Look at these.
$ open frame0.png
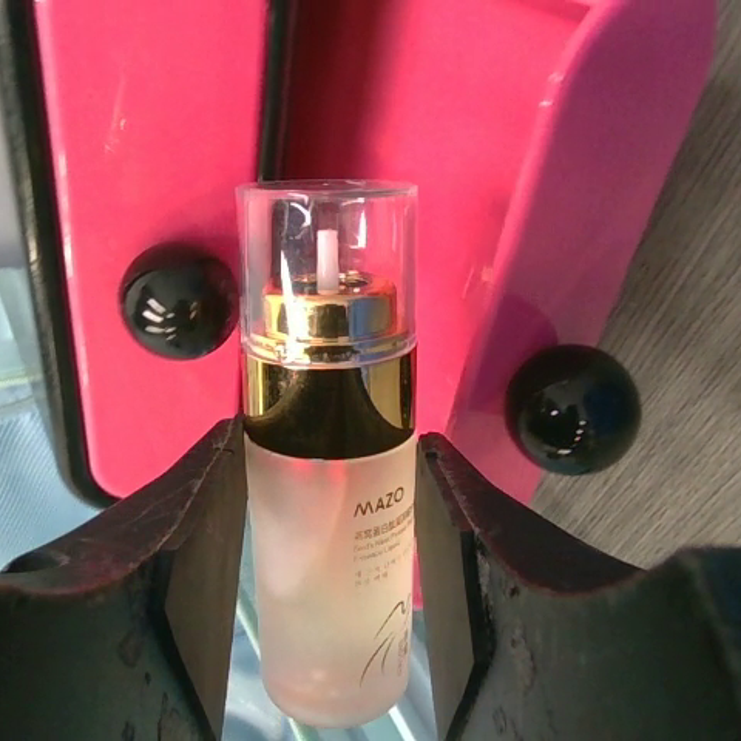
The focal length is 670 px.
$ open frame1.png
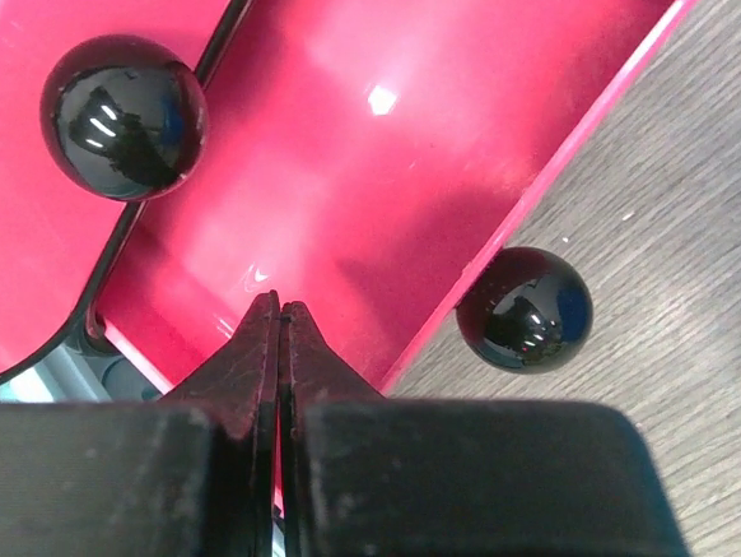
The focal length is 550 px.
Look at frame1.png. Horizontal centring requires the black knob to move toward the right.
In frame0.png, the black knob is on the right.
